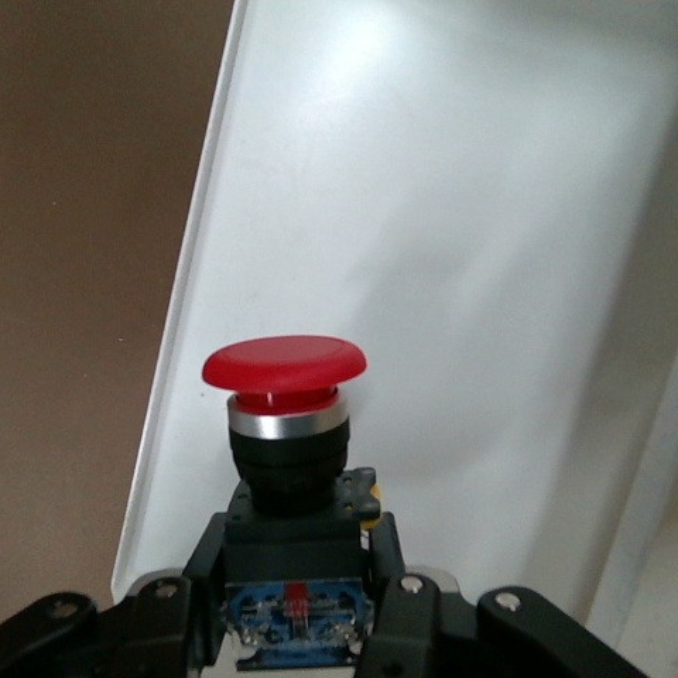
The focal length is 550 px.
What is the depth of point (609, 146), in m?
0.19
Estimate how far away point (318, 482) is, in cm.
12.9
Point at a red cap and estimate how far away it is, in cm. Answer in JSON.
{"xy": [280, 375], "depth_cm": 12.2}
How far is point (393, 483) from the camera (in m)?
0.21
